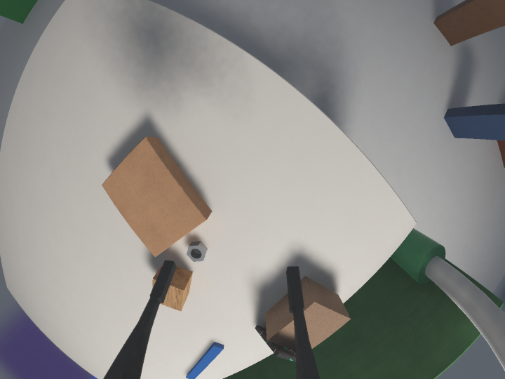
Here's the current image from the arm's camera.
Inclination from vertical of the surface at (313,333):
90 deg
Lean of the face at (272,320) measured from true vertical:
0 deg
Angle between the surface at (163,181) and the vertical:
90 deg
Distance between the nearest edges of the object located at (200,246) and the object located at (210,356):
21.1 cm
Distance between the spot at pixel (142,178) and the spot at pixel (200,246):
12.0 cm
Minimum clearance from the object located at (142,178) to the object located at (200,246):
1.8 cm
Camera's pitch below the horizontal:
78 deg
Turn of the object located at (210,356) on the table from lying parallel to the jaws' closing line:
62 deg
